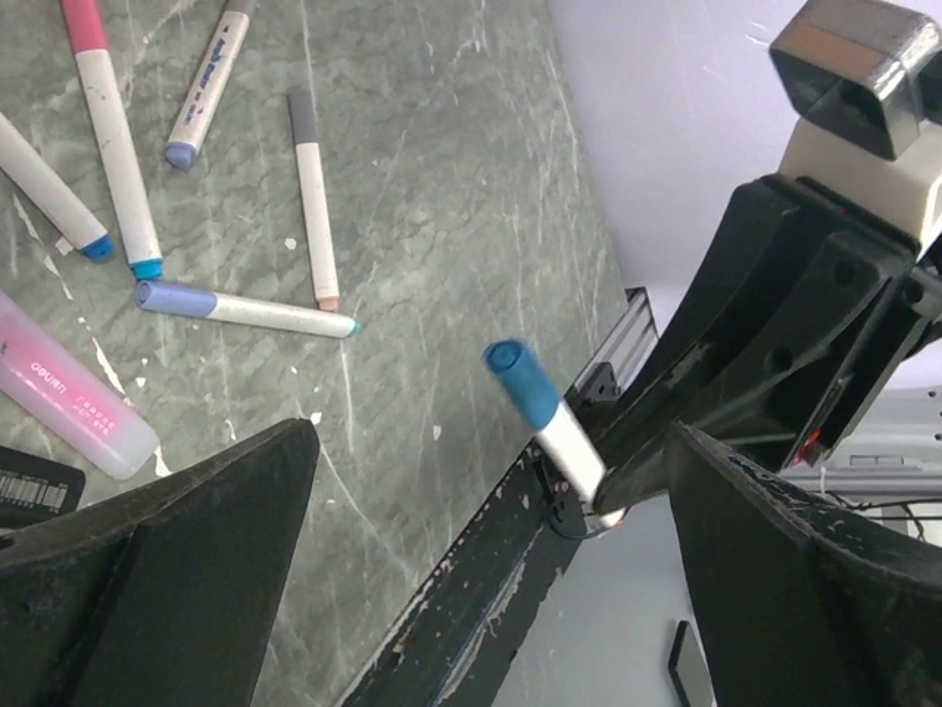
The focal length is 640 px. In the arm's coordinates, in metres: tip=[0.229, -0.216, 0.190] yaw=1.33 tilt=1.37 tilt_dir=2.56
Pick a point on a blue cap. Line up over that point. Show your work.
Blue cap: pixel (512, 361)
Going straight down, the gripper lands at: (95, 469)
Offset right in the image ≈ 0.012 m
Offset up in the image ≈ 0.021 m
Image right, in the arm's axes = (cos(yaw), sin(yaw)) = (cos(1.33), sin(1.33)) = (0.238, 0.971)
Image up, in the arm's axes = (-sin(yaw), cos(yaw)) = (-0.971, 0.238)
Move = offset right * image right + offset up * image up = 0.012 * (0.238, 0.971) + 0.021 * (-0.971, 0.238) = (-0.018, 0.017) m
Target = tip + move = (0.229, -0.216) + (-0.018, 0.017) = (0.211, -0.199) m
Distance to move = sqrt((-0.018)^2 + 0.017^2) = 0.025 m
Lined up already (within 0.02 m)? 0.025 >= 0.02, so no
